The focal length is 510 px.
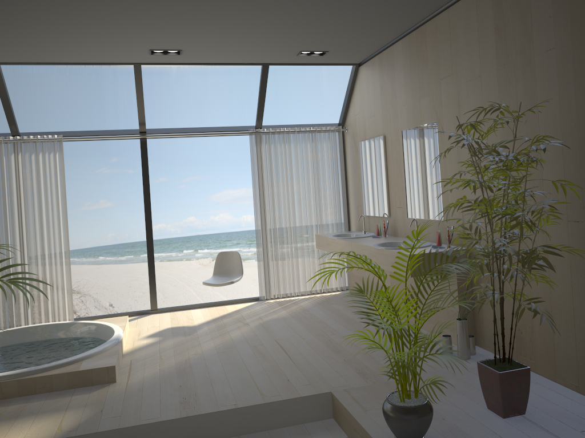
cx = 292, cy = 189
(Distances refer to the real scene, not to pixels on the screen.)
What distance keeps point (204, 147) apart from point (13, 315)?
11.1 m

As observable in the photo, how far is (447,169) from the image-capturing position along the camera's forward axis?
4.26 meters

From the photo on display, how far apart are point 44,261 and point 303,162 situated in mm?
3128

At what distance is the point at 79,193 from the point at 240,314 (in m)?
11.1

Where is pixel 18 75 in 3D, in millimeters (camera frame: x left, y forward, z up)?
(7703, 14221, 3187)

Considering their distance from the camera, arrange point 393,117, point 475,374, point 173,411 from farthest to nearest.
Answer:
point 393,117
point 475,374
point 173,411

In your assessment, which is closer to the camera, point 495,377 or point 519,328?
point 495,377

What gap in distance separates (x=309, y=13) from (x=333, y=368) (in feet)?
9.13

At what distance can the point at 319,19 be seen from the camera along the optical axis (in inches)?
168

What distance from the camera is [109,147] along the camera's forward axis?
1542cm

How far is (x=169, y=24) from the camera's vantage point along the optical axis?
416cm

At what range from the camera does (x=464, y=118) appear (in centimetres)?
397

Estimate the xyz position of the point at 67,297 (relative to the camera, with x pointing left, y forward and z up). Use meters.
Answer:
(2.49, 5.58, -1.21)

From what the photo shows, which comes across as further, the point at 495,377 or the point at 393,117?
the point at 393,117

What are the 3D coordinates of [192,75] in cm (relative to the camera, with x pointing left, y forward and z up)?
(321, 1617, 362)

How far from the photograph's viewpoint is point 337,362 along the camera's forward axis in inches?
151

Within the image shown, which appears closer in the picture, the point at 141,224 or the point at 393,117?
the point at 393,117

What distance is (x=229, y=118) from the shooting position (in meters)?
16.3

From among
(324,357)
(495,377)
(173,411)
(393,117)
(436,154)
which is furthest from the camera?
(393,117)

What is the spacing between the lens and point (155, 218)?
15827 millimetres

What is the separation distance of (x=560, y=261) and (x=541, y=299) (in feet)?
1.05

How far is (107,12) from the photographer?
3.80 m

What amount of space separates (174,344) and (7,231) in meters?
2.36
